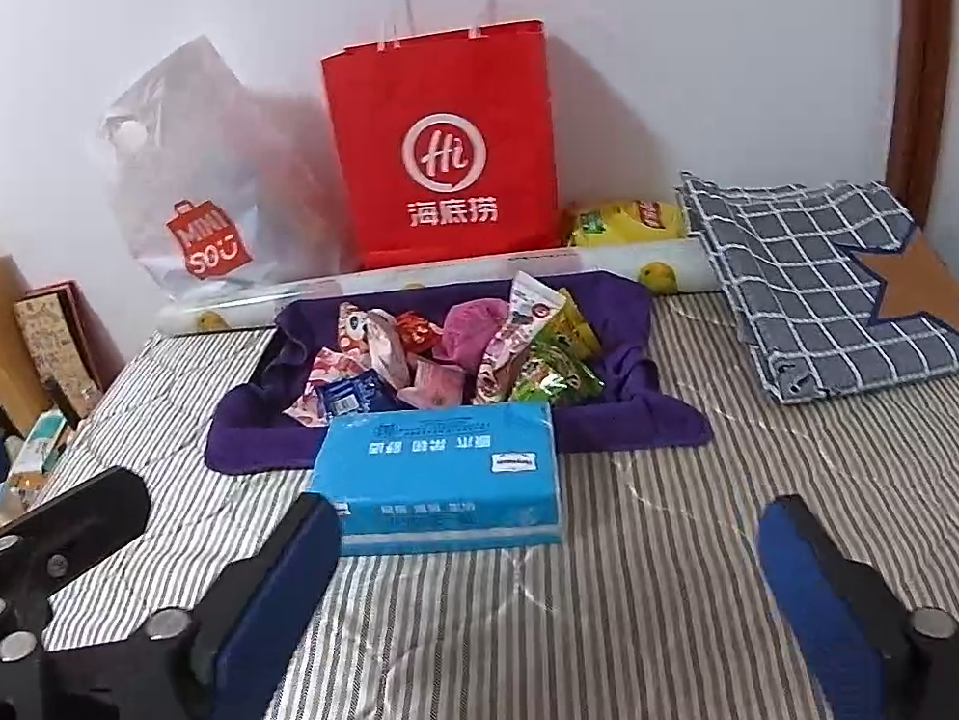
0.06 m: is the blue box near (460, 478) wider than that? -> Yes
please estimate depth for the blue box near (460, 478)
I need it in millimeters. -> 340
